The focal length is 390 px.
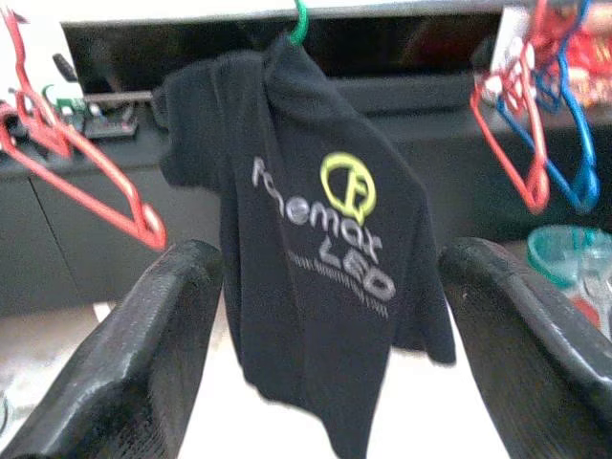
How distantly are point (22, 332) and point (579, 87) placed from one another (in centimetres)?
147.4

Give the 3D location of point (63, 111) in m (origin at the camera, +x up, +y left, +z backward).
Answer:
(0.272, 0.581, -0.910)

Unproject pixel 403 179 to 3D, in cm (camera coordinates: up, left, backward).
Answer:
(4.5, -8.8, -37.0)

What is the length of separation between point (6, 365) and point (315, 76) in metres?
0.908

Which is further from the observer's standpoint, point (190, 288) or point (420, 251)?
point (420, 251)

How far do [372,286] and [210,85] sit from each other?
31.1 centimetres

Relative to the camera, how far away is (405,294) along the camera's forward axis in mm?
431

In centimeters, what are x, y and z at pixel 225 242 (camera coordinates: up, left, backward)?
(-2.3, 13.0, -59.4)

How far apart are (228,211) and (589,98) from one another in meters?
1.006

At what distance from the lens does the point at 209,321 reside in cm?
8.9

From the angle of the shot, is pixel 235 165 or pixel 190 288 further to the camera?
pixel 235 165

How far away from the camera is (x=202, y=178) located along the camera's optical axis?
573 millimetres

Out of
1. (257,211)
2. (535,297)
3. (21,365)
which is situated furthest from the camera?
(21,365)

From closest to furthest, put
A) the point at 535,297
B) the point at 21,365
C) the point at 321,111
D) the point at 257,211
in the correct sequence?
the point at 535,297 < the point at 321,111 < the point at 257,211 < the point at 21,365

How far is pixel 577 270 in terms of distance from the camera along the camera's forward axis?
0.875 m

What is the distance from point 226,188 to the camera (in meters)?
0.540

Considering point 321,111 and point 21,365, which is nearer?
point 321,111

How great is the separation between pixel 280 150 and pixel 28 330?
0.799 metres

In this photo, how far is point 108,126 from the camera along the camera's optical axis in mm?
844

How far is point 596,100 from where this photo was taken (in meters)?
1.012

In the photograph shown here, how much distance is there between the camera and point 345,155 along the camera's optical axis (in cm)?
39.5

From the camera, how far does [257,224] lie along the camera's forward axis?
0.529 m

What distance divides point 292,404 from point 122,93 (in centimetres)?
77.8
